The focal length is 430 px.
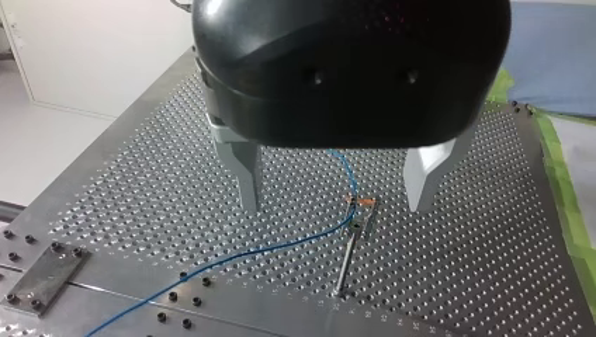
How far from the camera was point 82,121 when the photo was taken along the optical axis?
1.923 metres

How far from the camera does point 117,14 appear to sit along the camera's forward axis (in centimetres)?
158.7

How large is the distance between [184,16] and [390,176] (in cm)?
114.0

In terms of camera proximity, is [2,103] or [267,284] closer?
[267,284]

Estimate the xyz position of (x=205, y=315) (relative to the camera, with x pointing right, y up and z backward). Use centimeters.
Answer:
(-11.5, -15.9, -50.8)

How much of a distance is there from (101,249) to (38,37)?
1.553 m

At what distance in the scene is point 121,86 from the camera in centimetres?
179.9

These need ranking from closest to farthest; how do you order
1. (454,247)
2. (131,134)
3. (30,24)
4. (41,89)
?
(454,247), (131,134), (30,24), (41,89)

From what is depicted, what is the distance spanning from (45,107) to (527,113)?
1970 mm

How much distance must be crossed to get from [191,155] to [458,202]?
0.457 m

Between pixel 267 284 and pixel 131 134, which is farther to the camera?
pixel 131 134

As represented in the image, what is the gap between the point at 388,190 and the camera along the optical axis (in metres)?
0.718

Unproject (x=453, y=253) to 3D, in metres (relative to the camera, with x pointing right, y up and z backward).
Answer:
(0.220, -0.105, -0.625)

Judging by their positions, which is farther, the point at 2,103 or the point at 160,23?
the point at 2,103

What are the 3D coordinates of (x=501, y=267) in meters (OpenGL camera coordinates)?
(0.284, -0.123, -0.614)

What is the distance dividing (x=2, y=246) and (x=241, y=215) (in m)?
0.308

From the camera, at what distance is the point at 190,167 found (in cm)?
70.8

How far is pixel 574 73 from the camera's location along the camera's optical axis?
41.39 inches

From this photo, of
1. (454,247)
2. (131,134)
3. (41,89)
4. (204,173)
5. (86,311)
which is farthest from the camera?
(41,89)

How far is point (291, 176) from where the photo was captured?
0.719 meters

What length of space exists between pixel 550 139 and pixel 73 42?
5.593 ft

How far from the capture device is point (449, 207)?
70.1 centimetres

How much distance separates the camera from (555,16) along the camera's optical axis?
123.1 centimetres
